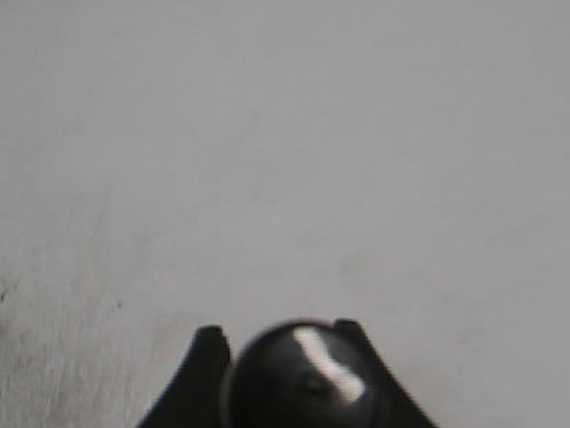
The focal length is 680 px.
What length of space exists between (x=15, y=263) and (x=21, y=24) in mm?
210

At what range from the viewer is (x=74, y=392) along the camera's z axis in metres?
0.308

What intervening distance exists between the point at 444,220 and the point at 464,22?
0.117 metres

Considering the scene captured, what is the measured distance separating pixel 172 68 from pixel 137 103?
30 mm

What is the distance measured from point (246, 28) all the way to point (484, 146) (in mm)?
168

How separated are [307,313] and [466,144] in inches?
4.13

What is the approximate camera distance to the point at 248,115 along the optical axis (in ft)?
1.194

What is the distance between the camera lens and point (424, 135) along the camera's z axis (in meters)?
0.319

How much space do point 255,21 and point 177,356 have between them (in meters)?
0.207

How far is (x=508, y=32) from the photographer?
13.15 inches

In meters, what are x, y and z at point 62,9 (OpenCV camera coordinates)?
(-0.158, -0.146, 0.476)

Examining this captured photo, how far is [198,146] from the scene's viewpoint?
0.365 m

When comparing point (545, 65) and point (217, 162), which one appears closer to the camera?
point (545, 65)

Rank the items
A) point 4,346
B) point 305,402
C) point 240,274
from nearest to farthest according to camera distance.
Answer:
1. point 305,402
2. point 240,274
3. point 4,346

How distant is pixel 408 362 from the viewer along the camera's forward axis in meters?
0.265

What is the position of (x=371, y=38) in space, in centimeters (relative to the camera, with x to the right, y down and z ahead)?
(4.6, -9.4, 36.2)

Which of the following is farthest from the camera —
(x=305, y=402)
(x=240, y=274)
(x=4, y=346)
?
(x=4, y=346)

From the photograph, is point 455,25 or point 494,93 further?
point 455,25

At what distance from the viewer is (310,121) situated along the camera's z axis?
0.347 m

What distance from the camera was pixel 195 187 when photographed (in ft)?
1.147

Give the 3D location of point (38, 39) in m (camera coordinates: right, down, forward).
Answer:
(-0.173, -0.122, 0.468)

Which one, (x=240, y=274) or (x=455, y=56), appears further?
(x=455, y=56)

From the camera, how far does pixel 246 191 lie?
337 mm
